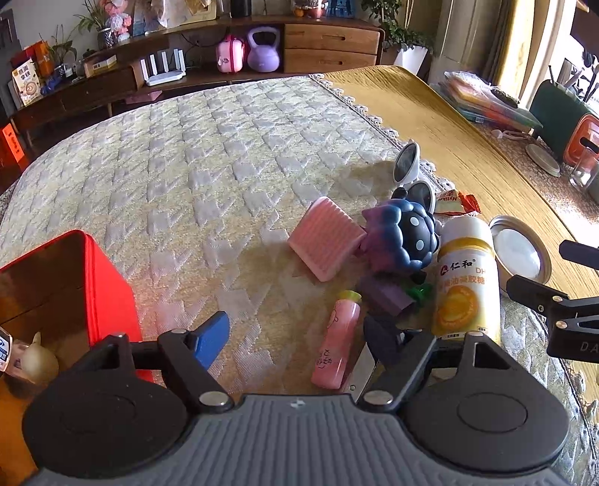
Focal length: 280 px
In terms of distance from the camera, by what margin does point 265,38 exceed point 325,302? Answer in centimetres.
~98.0 centimeters
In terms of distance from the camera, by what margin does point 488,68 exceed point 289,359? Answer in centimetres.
~86.4 centimeters
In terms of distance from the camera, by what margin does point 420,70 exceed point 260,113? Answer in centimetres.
~99.3 centimeters
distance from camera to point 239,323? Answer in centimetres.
~16.7 centimeters
